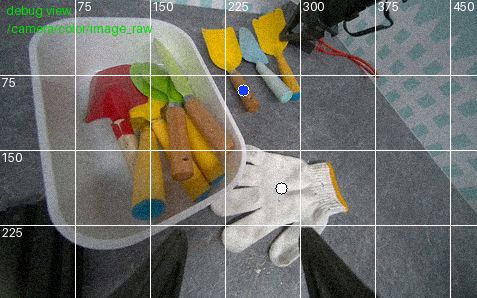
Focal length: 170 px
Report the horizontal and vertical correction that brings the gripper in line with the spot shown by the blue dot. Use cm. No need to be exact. 1 to the right and 4 up
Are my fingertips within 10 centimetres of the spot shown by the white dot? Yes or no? no
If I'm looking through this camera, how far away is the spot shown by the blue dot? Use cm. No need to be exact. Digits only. 28
